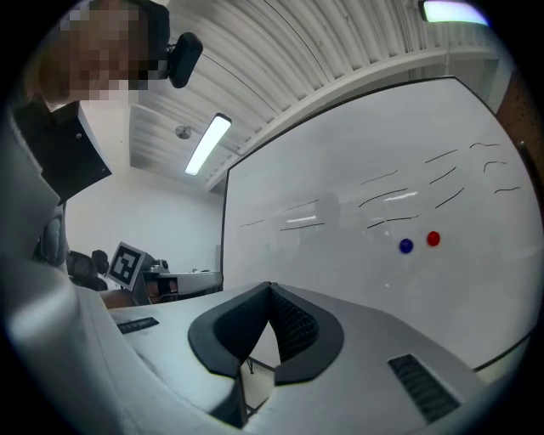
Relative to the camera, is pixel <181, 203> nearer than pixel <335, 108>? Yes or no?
no
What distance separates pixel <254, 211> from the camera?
51.9 cm
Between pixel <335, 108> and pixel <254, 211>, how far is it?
53.1 cm
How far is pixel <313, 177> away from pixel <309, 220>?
14.1 cm
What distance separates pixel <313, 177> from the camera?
38.9 cm
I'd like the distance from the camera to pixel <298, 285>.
33.9 cm
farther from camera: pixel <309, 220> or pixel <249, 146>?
pixel <249, 146>
